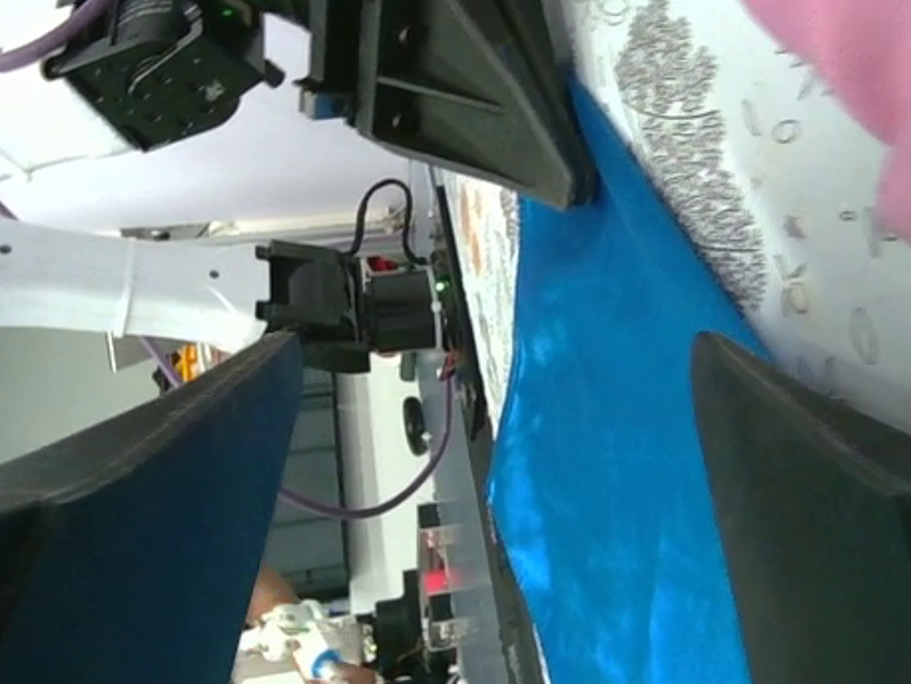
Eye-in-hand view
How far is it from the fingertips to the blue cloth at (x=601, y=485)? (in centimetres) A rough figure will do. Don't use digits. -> thirteen centimetres
